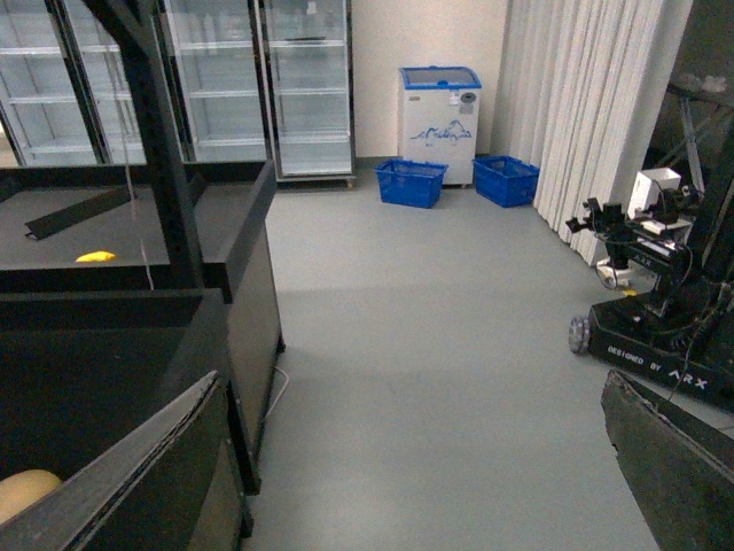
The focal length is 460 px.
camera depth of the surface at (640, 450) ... 8.6 centimetres
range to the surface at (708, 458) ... 7.2 centimetres
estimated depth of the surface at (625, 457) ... 9.1 centimetres
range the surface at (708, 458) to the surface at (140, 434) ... 9.3 centimetres
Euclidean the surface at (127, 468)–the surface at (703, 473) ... 9.1 centimetres
